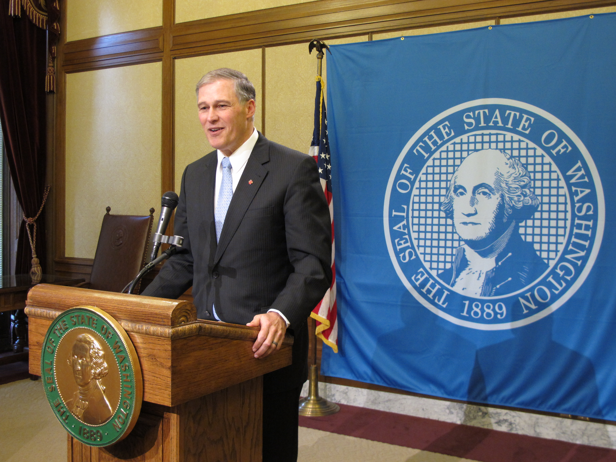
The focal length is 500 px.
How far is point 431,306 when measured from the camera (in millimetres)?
3262

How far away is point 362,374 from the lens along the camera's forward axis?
3.49m

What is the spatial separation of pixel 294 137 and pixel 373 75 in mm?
787

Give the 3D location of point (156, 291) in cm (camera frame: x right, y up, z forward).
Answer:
(-49, -20, 163)

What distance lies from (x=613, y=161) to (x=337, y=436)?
2.29m

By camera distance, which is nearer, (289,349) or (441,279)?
(289,349)

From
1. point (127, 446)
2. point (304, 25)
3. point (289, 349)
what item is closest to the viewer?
point (127, 446)

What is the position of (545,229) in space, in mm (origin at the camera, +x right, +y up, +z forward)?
(1416, 11, 3006)

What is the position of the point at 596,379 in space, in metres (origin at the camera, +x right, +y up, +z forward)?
(1.65, -0.85, 2.89)

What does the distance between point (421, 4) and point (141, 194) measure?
2.84 meters

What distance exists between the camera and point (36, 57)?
16.0ft

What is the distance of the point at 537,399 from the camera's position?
9.92 feet

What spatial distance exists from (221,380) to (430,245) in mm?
2421

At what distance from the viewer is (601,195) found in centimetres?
290

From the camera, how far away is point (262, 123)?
13.1 feet

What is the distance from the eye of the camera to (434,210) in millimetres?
3283

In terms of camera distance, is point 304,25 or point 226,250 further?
point 304,25

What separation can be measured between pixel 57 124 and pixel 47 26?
93 cm

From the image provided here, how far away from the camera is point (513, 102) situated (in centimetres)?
309

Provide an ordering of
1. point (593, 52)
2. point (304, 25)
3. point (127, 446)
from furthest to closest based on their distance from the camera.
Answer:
point (304, 25) → point (593, 52) → point (127, 446)

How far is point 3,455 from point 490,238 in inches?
123

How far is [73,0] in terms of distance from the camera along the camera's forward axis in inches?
196
